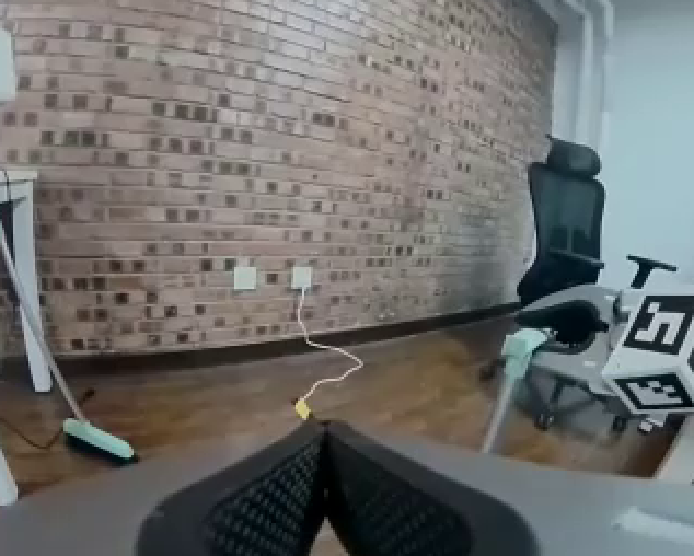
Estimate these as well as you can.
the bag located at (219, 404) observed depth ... no bag in this image
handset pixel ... handset not found
camera depth of the brick wall located at (169, 73) ... 0.92 meters
